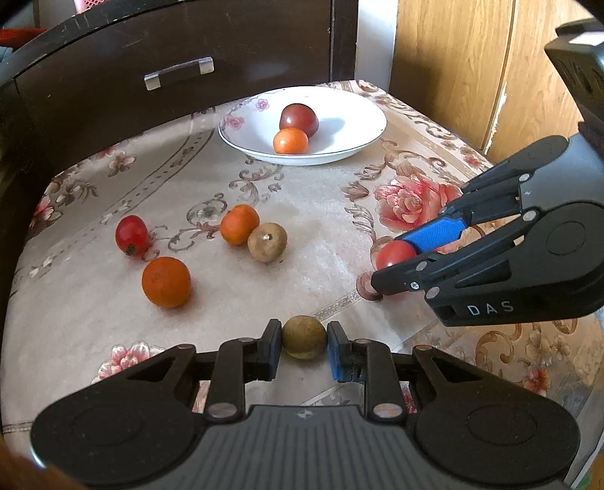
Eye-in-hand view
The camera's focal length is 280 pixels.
Q1. In terms of distance from the camera, does the point at 204,253 exceed the brown-green round fruit seen at 304,336? True or false?
A1. True

Q2. How far away does the point at 332,84 sit from the point where this was shot? A rough figure will do. Write numbers in words.
A2. Thirty-eight centimetres

Q3. From the camera, how far is the point at 403,294? A rough figure will do. Write numbers in words.
A3. Nineteen centimetres

